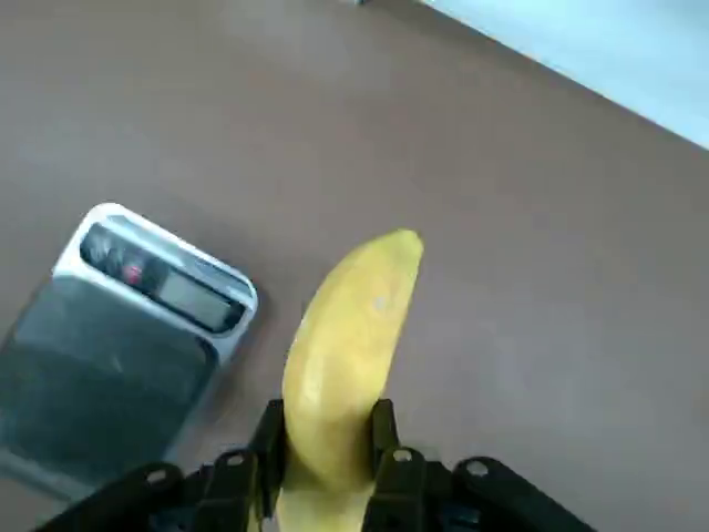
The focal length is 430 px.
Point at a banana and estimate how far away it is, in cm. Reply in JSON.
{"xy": [345, 355], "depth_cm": 13.7}
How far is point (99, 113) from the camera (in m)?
0.36
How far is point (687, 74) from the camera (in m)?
0.33
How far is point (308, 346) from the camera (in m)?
0.14
